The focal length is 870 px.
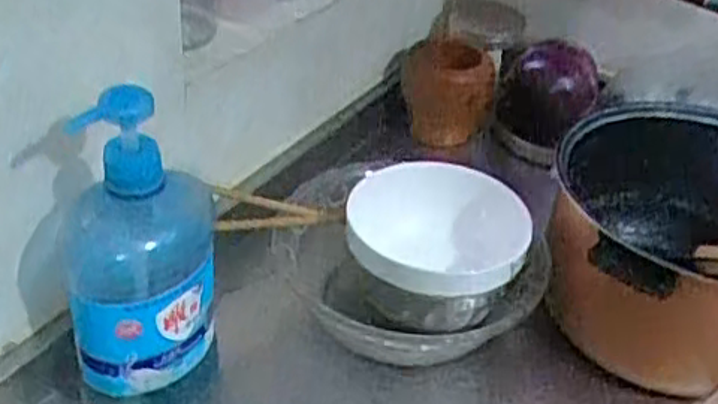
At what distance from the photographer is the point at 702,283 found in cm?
59.6

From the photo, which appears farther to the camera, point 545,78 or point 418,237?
point 545,78

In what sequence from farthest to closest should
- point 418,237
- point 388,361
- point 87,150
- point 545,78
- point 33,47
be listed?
point 545,78
point 418,237
point 388,361
point 87,150
point 33,47

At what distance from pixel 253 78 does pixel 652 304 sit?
1.775ft

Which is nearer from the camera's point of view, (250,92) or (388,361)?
(388,361)

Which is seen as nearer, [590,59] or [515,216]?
[515,216]

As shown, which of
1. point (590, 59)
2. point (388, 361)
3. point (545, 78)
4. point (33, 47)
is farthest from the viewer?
point (545, 78)

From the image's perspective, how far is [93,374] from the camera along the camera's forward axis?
593 mm

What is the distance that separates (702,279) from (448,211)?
9.19 inches

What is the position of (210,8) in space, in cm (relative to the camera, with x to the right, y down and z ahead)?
(-13.3, -17.3, 78.1)

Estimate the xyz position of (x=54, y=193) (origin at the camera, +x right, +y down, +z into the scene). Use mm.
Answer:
(-210, -6, 598)

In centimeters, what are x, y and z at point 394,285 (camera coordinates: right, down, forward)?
(2.6, 6.2, 65.4)

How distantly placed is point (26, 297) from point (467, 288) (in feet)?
1.039

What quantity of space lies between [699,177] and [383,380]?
34.7 cm

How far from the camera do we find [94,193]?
1.793 feet

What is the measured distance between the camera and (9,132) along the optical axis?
1.834ft

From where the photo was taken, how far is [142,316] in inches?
22.22

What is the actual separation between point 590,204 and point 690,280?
20.2 cm

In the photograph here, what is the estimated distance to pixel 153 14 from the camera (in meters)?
0.681

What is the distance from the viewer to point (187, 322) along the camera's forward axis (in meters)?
0.596

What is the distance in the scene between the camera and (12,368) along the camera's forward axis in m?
0.625

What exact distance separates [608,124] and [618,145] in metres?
0.021

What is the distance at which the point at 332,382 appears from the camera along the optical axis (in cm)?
69.0
